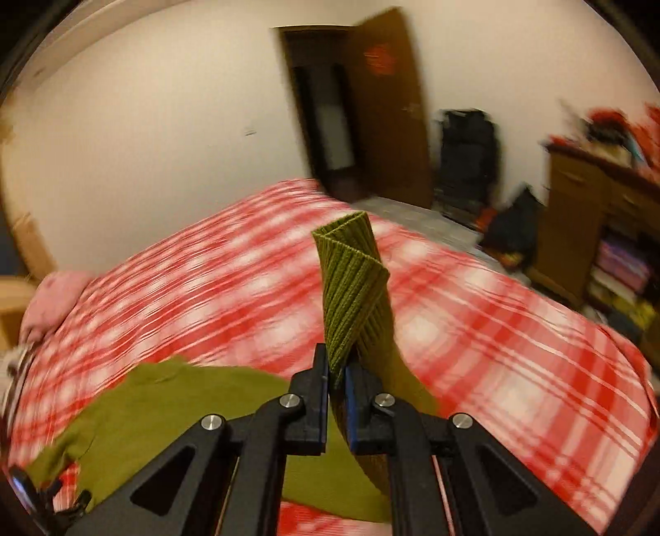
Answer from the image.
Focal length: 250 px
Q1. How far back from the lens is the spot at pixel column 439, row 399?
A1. 0.8 feet

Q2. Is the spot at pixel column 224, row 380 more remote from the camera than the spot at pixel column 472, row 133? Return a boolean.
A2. false

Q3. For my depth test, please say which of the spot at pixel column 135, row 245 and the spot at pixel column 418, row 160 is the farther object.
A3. the spot at pixel column 418, row 160

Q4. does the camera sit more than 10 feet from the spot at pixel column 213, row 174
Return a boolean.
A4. false

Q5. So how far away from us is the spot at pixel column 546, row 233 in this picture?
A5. 3.1 feet

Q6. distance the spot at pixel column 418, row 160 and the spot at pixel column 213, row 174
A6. 5.8 feet

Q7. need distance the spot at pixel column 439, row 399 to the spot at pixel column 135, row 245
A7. 7.3 feet

